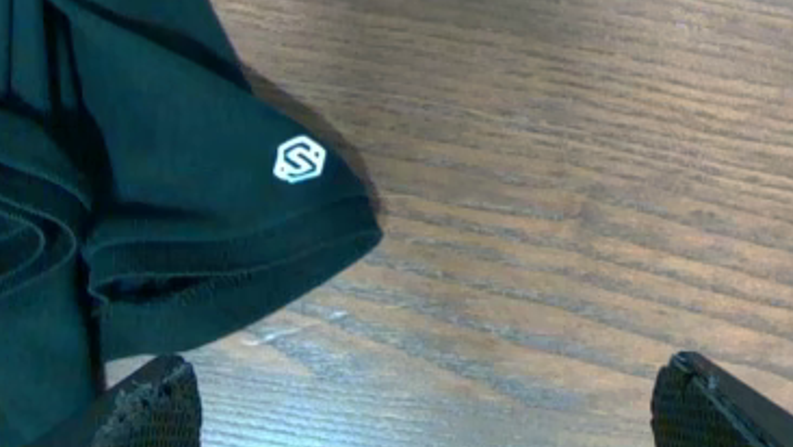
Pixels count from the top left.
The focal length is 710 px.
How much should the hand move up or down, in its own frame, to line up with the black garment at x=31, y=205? Down by 4.3 cm
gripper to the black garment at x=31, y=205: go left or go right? Left
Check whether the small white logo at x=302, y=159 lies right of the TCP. No
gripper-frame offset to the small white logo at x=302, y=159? Left by 4.5 cm; down by 4.5 cm; forward by 15.4 cm
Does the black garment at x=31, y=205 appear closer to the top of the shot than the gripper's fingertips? Yes
